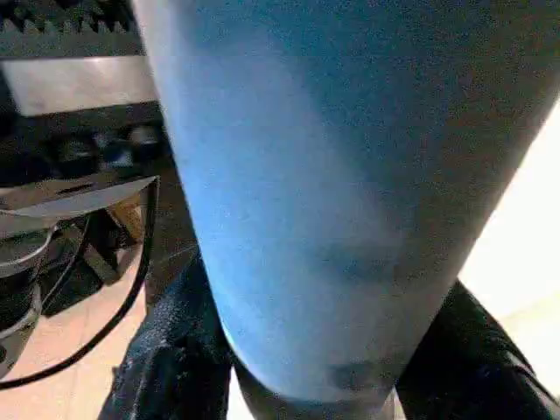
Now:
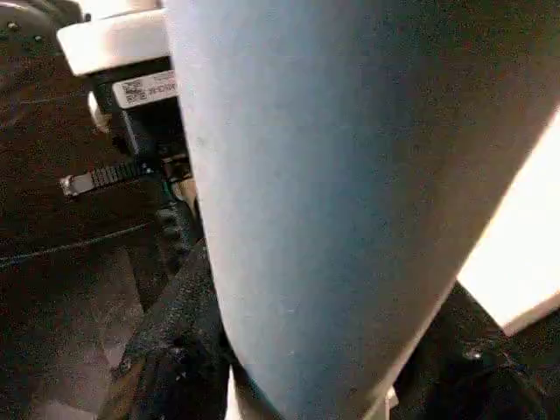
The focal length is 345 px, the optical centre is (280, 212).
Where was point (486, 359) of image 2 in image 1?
on the gripper
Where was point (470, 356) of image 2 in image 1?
on the gripper
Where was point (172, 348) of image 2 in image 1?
on the gripper
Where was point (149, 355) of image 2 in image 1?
on the gripper
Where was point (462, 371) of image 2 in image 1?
on the gripper
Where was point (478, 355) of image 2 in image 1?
on the gripper
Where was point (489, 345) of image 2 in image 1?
on the gripper
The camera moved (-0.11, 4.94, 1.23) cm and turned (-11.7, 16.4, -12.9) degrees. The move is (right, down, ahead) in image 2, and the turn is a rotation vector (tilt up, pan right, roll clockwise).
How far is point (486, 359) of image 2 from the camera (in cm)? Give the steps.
Same point in image 1: it moves with the camera, so can't triangulate
Depth by eye: about 6.7 cm
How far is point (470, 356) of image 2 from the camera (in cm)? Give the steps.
Same point in image 1: it moves with the camera, so can't triangulate
Depth by eye: about 6.9 cm
